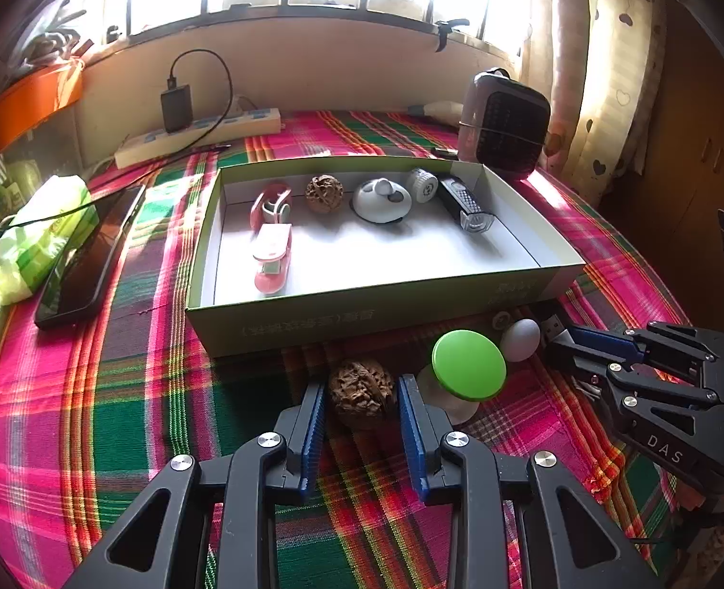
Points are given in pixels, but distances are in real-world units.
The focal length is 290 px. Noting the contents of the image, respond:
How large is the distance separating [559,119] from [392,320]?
1.725 feet

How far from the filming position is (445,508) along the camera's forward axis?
0.094m

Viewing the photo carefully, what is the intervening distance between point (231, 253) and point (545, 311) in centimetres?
21.4

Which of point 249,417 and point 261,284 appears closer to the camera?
point 249,417

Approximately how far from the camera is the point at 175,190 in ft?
0.768

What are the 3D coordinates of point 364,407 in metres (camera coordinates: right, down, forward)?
(0.001, 0.041, 0.102)

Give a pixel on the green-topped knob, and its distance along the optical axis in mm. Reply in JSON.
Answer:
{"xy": [468, 364], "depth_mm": 109}

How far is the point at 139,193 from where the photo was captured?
0.680 feet

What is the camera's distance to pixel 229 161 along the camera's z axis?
0.279 metres

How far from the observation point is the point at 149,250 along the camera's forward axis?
17.6cm

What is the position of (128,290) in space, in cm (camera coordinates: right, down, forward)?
(-15.4, -0.5, 14.9)

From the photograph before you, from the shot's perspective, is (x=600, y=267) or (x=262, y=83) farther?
(x=262, y=83)

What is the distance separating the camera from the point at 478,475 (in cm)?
6.0

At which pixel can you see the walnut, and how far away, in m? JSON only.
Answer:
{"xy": [361, 393], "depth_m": 0.103}

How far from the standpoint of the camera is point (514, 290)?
0.506 feet

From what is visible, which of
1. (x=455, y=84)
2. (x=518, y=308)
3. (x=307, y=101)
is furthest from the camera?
(x=455, y=84)

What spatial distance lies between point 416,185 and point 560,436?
0.207 m

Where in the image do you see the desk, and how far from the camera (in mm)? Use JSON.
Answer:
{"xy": [123, 414], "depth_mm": 99}

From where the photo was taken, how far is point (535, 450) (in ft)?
0.366

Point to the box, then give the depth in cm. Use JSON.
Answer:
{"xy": [362, 313], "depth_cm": 13.0}

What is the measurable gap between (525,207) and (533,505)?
0.226 metres
